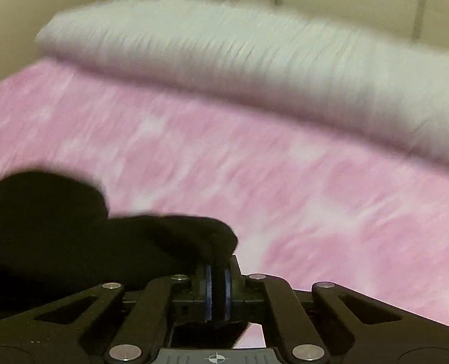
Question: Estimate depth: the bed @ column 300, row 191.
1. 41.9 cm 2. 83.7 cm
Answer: 1

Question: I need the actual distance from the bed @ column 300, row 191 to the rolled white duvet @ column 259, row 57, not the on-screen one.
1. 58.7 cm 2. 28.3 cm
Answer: 2

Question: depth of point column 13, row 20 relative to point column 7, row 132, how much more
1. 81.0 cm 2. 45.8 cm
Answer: 1

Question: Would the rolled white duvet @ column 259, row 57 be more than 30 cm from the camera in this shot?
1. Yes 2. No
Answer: 1

